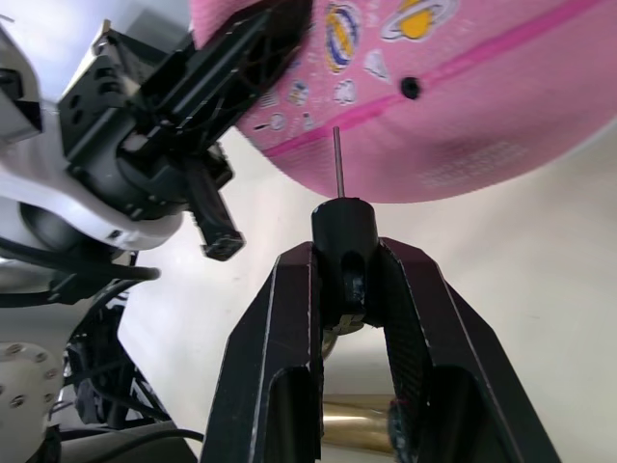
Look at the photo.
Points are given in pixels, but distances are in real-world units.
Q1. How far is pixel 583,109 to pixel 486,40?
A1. They're about 3.5 centimeters apart.

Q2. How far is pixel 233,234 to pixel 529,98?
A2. They're about 9.6 centimeters apart.

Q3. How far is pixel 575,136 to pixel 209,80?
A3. They're about 11.4 centimeters apart.

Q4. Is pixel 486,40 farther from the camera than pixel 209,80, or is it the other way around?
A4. Farther: pixel 209,80

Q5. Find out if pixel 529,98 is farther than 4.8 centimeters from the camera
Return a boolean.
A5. true

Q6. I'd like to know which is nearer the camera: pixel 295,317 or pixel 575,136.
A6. Looks like pixel 295,317.

